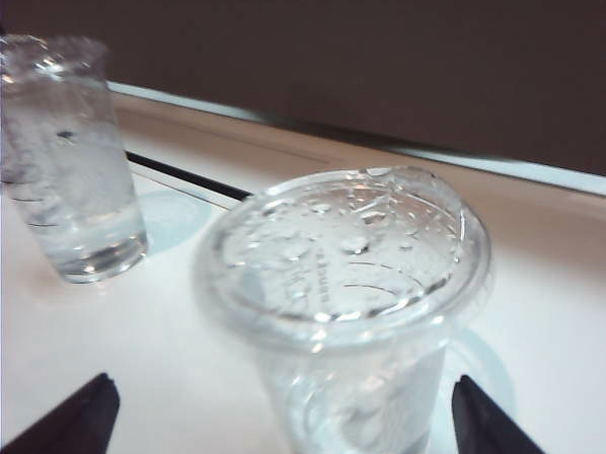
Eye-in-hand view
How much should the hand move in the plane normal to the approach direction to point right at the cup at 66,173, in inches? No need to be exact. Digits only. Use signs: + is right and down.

[-6, 2]

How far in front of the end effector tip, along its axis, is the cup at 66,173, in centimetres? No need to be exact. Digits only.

19

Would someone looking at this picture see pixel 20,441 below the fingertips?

yes

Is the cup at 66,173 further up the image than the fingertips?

yes

